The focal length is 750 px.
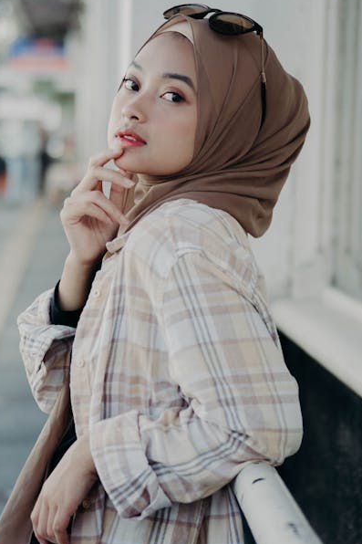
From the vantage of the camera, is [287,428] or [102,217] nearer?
[287,428]

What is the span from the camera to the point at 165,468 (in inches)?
43.5

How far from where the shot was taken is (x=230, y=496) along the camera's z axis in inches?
48.7

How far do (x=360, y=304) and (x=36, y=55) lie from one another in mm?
21819

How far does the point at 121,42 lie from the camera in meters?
3.24

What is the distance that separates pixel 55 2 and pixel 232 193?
20.1 m

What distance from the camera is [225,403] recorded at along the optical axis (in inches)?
42.6

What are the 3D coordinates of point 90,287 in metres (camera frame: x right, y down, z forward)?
(-0.18, 0.03, 1.46)

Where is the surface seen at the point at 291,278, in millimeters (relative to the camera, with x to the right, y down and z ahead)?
(424, 26, 2875)

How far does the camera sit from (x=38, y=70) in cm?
2210

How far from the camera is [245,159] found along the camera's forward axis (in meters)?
1.33

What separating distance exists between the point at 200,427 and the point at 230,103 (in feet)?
1.80

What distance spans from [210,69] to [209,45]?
4 cm

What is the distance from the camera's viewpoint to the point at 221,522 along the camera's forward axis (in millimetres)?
1232

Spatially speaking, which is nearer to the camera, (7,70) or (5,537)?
(5,537)

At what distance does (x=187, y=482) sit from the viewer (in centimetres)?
111

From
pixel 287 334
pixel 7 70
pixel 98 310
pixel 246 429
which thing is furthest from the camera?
pixel 7 70

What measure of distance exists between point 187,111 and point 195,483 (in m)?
0.60

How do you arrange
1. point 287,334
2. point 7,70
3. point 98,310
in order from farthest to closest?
point 7,70 > point 287,334 > point 98,310

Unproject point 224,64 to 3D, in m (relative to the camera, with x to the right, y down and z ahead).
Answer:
(0.07, -0.35, 1.26)

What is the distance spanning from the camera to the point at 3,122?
4866 centimetres

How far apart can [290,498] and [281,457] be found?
0.12 m

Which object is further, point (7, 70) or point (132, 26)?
point (7, 70)
